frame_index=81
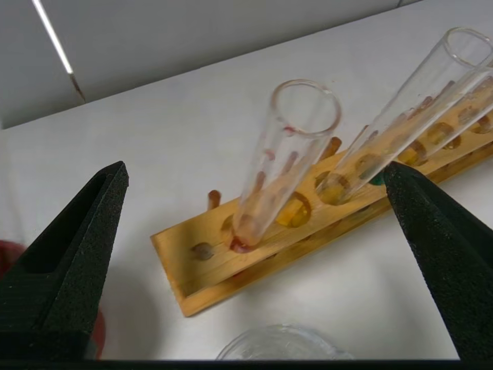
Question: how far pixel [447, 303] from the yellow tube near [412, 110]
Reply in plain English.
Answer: Straight line: 0.068 m.

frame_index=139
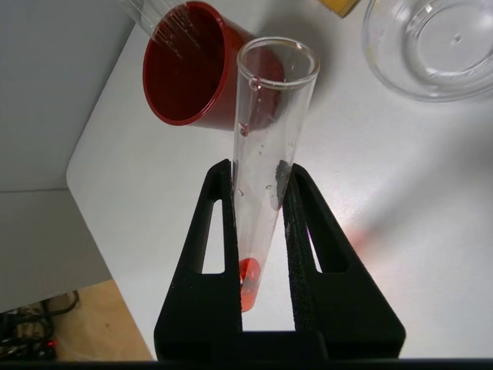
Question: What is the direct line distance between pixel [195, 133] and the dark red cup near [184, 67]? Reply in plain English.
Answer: Just about 0.093 m.

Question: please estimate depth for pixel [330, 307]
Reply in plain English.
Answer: 0.073 m or so.

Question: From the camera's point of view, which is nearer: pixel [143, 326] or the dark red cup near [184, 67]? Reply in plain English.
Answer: The dark red cup near [184, 67] is closest.

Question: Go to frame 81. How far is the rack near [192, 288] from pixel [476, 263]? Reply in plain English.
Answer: Somewhere around 0.116 m.

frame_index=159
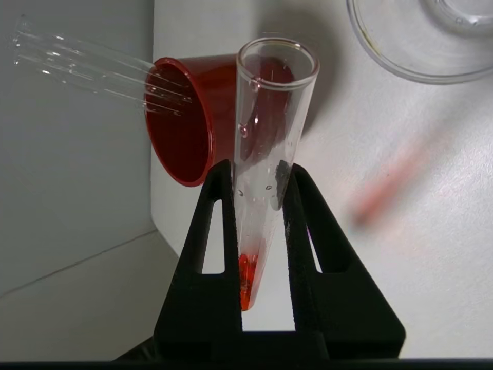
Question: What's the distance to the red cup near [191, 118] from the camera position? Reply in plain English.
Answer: I'd estimate 0.249 m.

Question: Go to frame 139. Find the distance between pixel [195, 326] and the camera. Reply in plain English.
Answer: Somewhere near 0.069 m.

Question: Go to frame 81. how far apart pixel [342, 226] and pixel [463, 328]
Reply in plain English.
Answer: About 0.186 m, straight-line.

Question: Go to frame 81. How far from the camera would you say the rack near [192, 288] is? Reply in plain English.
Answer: Maybe 0.158 m.

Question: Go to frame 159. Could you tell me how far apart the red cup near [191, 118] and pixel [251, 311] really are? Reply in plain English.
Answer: My estimate is 0.252 m.

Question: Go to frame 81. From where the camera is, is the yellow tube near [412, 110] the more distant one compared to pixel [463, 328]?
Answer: yes

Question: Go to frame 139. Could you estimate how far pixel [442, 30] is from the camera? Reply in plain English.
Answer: I'd estimate 0.213 m.

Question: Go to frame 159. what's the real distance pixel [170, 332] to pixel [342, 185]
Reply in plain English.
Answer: roughly 0.194 m

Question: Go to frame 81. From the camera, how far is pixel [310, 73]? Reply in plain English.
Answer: 0.362 m.

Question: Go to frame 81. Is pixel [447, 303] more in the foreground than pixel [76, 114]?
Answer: yes

